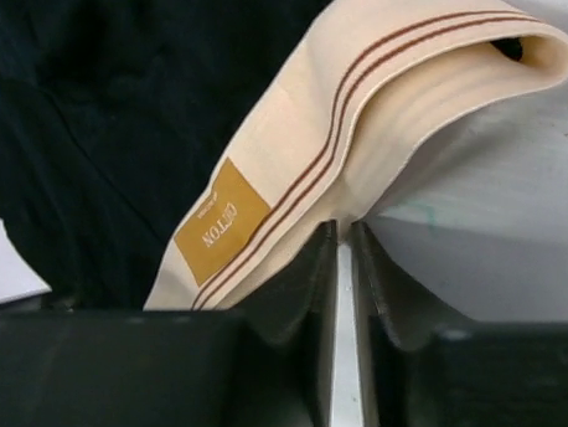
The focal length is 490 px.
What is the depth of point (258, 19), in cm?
14.5
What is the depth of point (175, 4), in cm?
15.9
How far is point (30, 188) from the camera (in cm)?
27.2
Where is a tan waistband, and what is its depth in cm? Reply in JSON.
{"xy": [363, 109], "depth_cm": 12.0}
